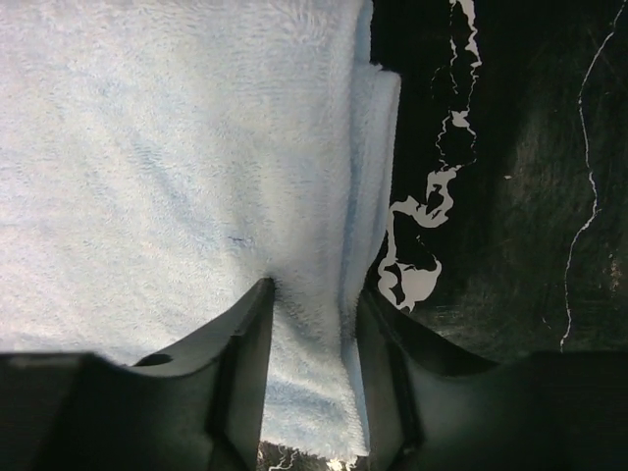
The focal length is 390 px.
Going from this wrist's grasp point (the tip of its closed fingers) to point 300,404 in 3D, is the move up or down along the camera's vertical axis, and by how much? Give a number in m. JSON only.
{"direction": "down", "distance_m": 0.050}

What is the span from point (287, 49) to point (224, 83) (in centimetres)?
2.3

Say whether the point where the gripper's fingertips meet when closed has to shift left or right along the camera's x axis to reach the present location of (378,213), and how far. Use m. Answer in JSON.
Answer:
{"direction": "right", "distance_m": 0.021}

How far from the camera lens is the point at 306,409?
0.160 meters

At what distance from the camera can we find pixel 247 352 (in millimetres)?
93

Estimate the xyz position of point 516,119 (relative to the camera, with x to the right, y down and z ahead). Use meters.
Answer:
(0.060, -0.037, 0.116)

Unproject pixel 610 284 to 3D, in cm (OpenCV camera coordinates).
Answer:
(9.8, 1.5, 12.7)

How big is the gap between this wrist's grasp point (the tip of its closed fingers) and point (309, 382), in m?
0.038

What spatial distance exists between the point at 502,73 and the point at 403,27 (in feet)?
0.106

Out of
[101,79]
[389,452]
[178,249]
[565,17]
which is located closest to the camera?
[389,452]

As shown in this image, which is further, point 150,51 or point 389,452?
point 150,51

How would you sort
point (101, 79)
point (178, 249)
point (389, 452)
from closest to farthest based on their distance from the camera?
point (389, 452) < point (101, 79) < point (178, 249)

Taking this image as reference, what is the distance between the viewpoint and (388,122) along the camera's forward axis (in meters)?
0.108

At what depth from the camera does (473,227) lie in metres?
0.132

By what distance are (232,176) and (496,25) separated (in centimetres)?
9.1

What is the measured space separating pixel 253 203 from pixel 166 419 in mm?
87

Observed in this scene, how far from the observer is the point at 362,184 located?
0.115 m

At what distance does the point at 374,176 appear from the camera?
114 mm

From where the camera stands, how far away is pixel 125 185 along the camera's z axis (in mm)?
143

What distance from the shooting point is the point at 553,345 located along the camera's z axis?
140mm

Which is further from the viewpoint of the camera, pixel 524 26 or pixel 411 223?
pixel 411 223

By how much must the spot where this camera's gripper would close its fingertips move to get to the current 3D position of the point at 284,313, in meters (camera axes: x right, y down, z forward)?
(-0.011, 0.008, -0.005)

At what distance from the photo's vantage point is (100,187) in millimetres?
146

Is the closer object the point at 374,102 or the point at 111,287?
the point at 374,102

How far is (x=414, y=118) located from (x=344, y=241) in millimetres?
46

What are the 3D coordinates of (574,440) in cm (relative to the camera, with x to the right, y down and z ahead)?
(2.0, 1.6, 3.0)
